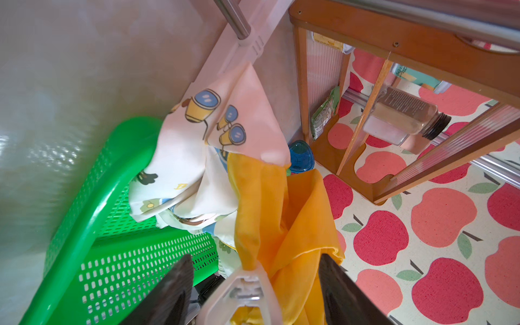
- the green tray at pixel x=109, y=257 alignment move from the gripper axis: Left: 0.211 metres, then down: 0.147 metres.
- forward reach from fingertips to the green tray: 0.110 metres.
